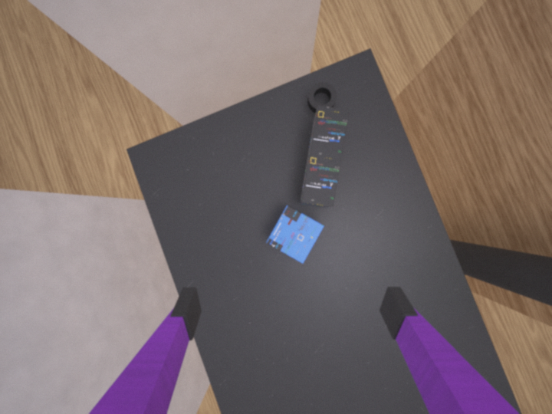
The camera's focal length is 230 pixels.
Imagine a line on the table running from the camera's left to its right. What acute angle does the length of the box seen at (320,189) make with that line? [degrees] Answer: roughly 80°
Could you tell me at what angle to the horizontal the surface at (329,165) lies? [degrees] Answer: roughly 0°
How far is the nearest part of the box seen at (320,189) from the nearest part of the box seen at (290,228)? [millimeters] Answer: roughly 15 millimetres
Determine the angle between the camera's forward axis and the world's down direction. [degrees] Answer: roughly 4°
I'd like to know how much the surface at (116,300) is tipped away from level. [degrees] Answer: roughly 90°
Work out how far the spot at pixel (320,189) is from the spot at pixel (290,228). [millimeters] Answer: roughly 81 millimetres
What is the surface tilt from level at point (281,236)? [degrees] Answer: roughly 0°
